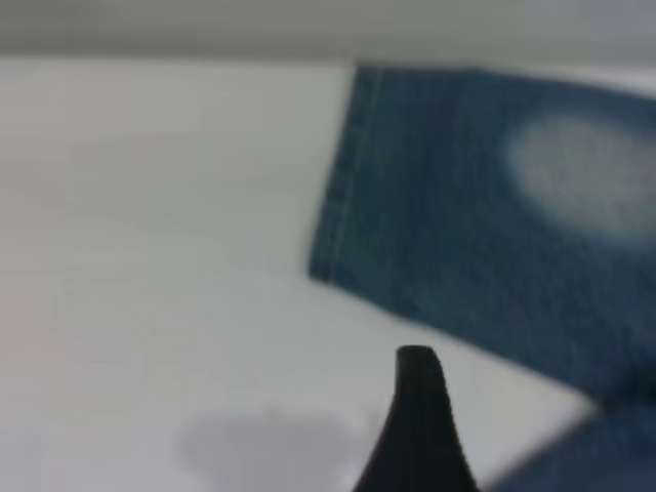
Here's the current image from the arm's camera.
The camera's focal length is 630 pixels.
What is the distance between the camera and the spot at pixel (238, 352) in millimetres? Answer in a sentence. In this image, the depth of the spot at pixel (238, 352) is roughly 409 millimetres.
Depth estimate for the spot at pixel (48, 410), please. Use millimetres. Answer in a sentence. The picture puts the spot at pixel (48, 410) at a depth of 385 millimetres.
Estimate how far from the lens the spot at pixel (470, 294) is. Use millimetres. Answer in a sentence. The estimated depth of the spot at pixel (470, 294) from the camera is 433 millimetres.
